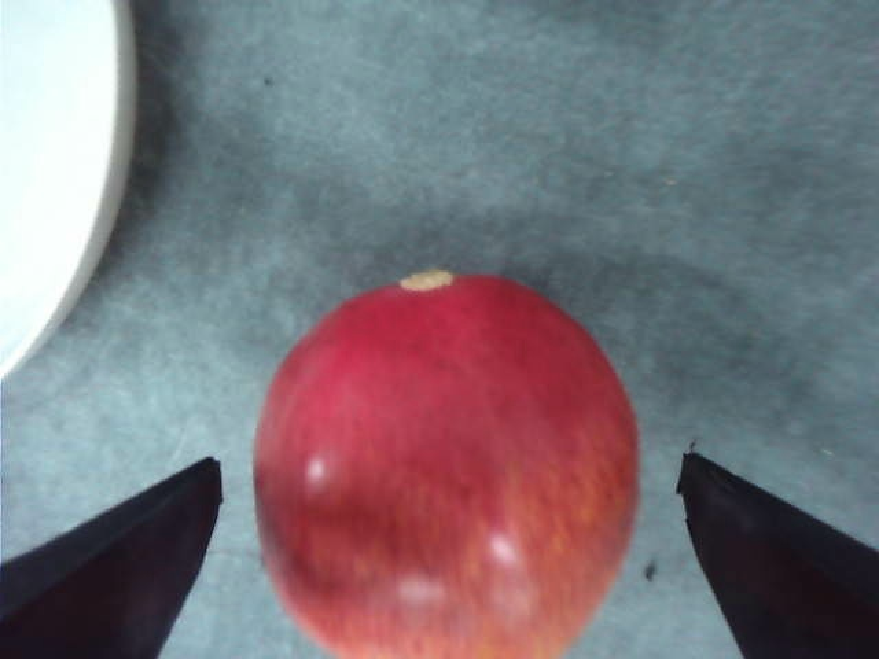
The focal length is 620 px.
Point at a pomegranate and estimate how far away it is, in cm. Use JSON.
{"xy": [447, 460], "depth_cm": 9.3}
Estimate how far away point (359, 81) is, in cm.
16.2
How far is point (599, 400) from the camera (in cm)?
11.1
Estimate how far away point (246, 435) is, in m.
0.179
